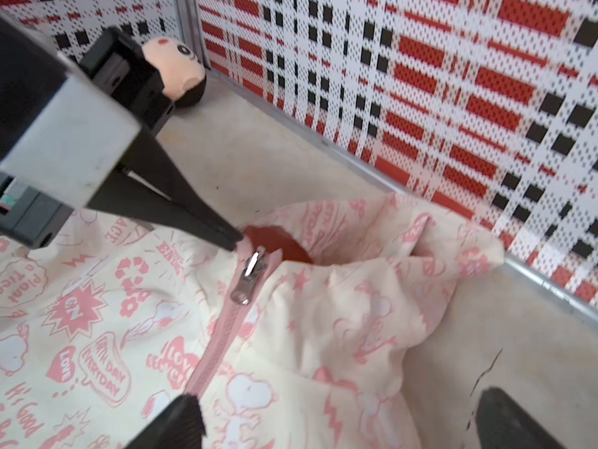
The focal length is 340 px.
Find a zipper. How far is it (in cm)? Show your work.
Location: (256, 266)
Edge pixels: (212, 377), (261, 247)
Size in pixels = sqrt((261 - 212)^2 + (377 - 247)^2) = 139 px
Real size ≈ 8.8 cm
Depth = focal length * real size / size in pixels = 340 * 8.8 / 139 = 21.5 cm
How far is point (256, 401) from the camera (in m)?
0.22
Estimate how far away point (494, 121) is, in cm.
42.0
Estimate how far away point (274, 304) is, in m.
0.22
